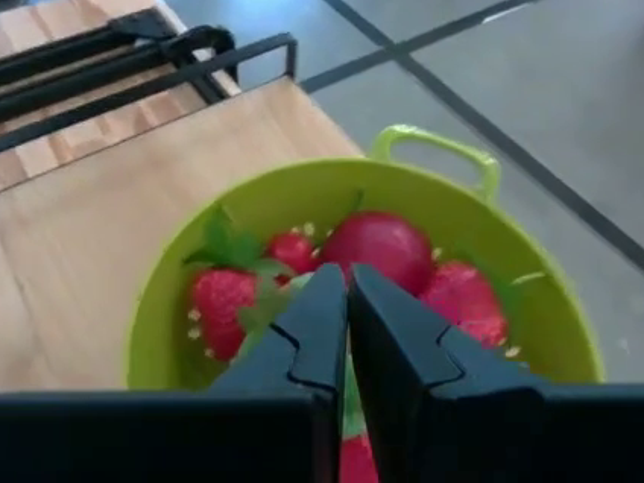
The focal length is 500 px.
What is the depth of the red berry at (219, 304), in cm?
17.9
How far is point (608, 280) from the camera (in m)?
1.429
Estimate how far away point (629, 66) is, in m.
2.034
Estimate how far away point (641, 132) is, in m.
1.799
